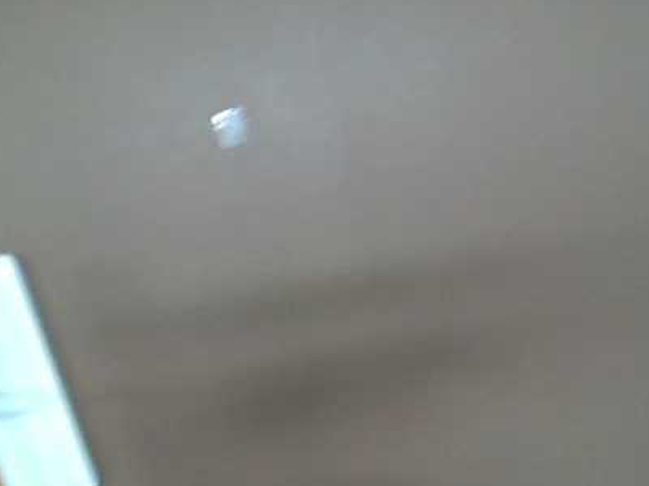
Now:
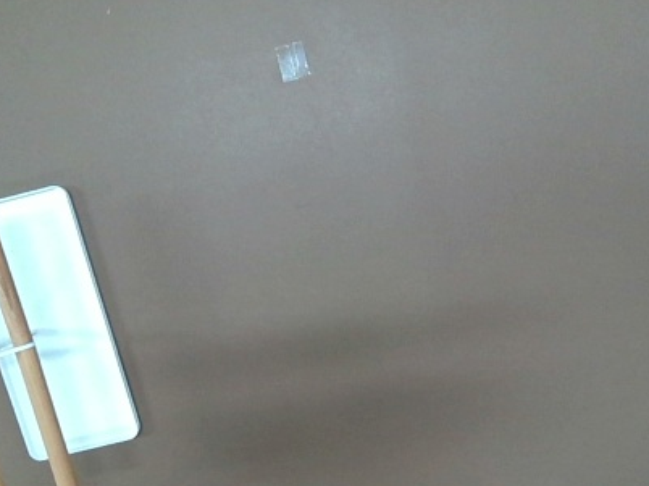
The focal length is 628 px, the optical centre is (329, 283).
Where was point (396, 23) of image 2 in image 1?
[331, 86]
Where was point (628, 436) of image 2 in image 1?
[571, 475]
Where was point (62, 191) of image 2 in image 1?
[11, 257]
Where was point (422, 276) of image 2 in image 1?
[366, 330]
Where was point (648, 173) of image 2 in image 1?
[583, 225]
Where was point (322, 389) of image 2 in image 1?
[272, 441]
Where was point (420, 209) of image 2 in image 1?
[362, 265]
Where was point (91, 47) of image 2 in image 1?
[30, 117]
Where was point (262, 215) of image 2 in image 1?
[207, 276]
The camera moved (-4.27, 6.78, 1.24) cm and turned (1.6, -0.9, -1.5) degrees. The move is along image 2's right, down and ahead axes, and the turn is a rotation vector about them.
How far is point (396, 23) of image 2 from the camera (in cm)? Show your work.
In image 1: (331, 86)
Lens distortion: small
Without the rotation = (331, 86) rotated by (-1.6, 0.9, 1.5) degrees = (346, 105)
Disparity in y = 105 − 23 = 82 px
Pixels from centre = 105 − 283 = -178 px
Depth = (focal length × move down − pixels from centre × move ahead) ÷ disparity = (628 × 6.78 − (-178) × 1.24) ÷ 82 = (4257.84 − (-220.72)) ÷ 82 = 4478.56 ÷ 82 = 54.6 cm
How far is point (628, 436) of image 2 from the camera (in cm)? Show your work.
In image 1: (571, 475)
Lens distortion: small
Without the rotation = (571, 475) rotated by (-1.6, 0.9, 1.5) degrees = (579, 502)
Disparity in y = 502 − 436 = 66 px
Pixels from centre = 502 − 283 = 219 px
Depth = (focal length × move down − pixels from centre × move ahead) ÷ disparity = (628 × 6.78 − 219 × 1.24) ÷ 66 = (4257.84 − 271.56) ÷ 66 = 3986.28 ÷ 66 = 60.4 cm
